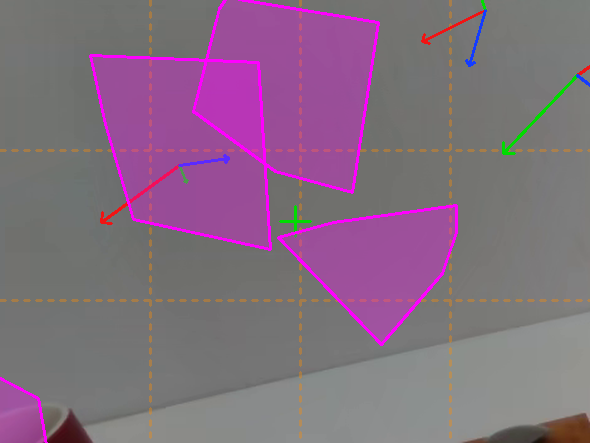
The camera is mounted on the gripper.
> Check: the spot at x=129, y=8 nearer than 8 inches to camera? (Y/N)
N.
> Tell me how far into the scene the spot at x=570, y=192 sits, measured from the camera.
17.3 inches.
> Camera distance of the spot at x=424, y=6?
16.7 inches.
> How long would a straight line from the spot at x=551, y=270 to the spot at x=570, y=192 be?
2.0 inches.
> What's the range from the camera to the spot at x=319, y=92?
17.7 inches.
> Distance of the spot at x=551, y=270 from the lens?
18.0 inches.
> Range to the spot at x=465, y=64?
16.9 inches.
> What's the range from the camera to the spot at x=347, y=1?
17.0 inches.
